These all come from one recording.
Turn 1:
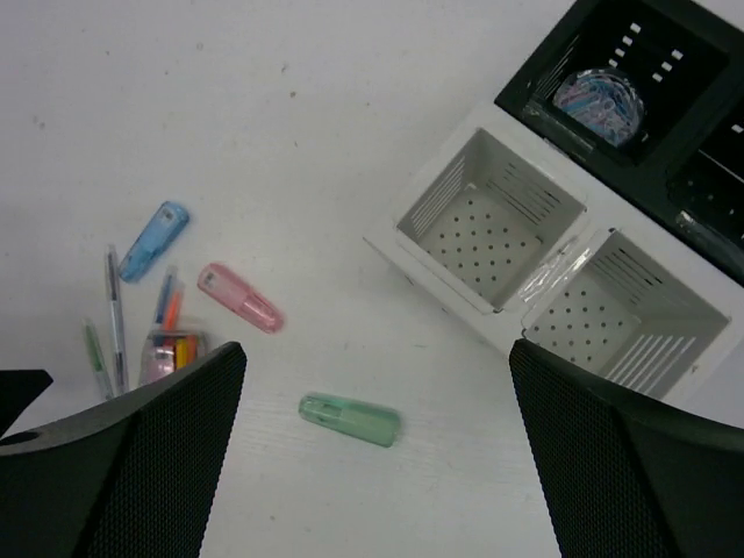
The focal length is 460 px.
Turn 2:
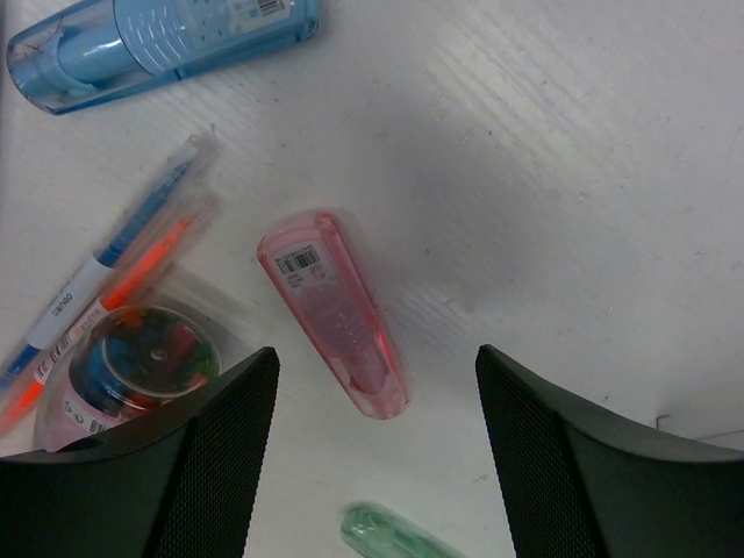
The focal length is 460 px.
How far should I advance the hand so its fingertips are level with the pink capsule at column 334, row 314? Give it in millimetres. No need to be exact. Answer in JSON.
{"result_mm": 7}
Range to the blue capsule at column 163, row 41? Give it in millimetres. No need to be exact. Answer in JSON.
{"result_mm": 112}
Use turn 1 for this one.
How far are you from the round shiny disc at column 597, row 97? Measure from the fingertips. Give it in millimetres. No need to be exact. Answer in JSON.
{"result_mm": 257}
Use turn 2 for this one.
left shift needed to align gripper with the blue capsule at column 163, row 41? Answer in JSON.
{"result": true}
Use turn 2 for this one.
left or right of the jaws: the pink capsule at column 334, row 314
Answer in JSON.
{"result": "left"}
